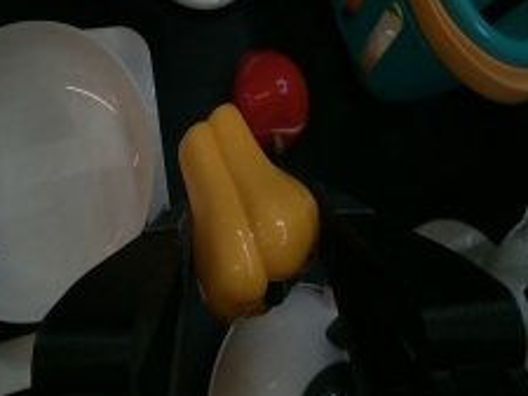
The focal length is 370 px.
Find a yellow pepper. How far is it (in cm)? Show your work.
Position in the image: (278, 237)
Edge pixels: (194, 216), (313, 200)
Apparent span = sqrt((313 - 194)^2 + (216 - 200)^2) = 120 px
Actual span ≈ 4.1 cm
Depth = focal length * actual span / apparent span = 370 * 4.1 / 120 = 12.6 cm
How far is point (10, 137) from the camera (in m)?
0.20
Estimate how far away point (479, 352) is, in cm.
7.1
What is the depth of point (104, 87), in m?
0.21
